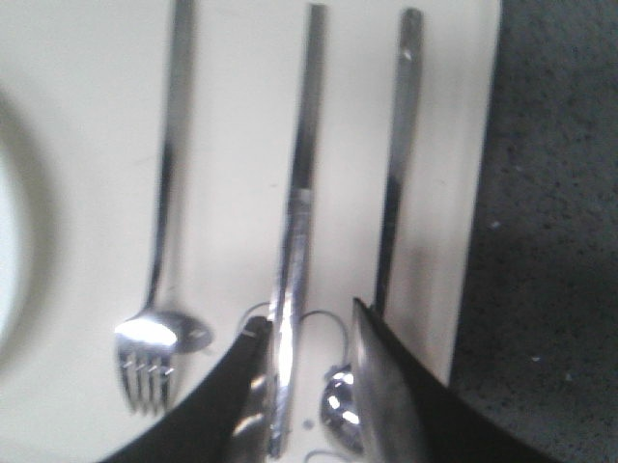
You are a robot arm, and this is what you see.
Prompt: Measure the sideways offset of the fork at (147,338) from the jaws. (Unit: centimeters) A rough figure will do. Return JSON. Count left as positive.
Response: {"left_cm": 7}

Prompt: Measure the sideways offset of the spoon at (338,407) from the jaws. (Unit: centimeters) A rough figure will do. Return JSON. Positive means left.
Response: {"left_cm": -1}

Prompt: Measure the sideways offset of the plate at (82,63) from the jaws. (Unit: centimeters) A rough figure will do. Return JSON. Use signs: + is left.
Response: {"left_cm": 10}

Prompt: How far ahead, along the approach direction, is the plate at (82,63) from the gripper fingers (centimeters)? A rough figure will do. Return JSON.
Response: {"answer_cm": 13}

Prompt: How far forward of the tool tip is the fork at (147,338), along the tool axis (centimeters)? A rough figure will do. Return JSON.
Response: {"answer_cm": 7}

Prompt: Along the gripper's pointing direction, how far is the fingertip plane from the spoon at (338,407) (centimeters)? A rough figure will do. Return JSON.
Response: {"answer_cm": 6}

